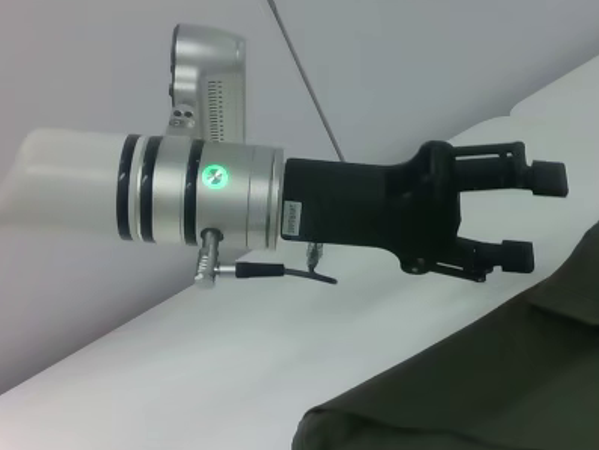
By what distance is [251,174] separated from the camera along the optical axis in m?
0.501

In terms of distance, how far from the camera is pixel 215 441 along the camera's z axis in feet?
1.912

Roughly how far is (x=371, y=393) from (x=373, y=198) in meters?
0.113

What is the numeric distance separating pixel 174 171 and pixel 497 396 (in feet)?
0.682

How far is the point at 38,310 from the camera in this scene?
860mm

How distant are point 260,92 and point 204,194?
1.197ft

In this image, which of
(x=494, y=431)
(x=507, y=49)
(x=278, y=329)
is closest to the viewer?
(x=494, y=431)

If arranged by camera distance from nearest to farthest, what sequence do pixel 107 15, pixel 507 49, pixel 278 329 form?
pixel 278 329 < pixel 107 15 < pixel 507 49

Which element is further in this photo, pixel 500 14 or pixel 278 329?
pixel 500 14

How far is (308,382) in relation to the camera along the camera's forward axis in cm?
59.4

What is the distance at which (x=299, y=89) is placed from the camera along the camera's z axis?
33.67 inches

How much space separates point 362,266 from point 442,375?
8.32 inches

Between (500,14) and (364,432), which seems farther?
(500,14)

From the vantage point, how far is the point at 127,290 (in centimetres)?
87.5

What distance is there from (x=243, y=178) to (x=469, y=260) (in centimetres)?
14.0

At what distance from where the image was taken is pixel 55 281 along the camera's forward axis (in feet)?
2.806

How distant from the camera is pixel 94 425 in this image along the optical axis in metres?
0.685

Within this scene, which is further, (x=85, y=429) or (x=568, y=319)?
(x=85, y=429)

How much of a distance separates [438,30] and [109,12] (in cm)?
30.8

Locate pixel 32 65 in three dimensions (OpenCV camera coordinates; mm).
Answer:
(-222, -134, 786)

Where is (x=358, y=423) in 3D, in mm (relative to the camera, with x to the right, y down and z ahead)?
(33, 110, 508)

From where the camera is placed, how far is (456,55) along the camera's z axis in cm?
89.1

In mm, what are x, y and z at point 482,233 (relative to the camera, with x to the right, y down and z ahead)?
(135, 6, 667)
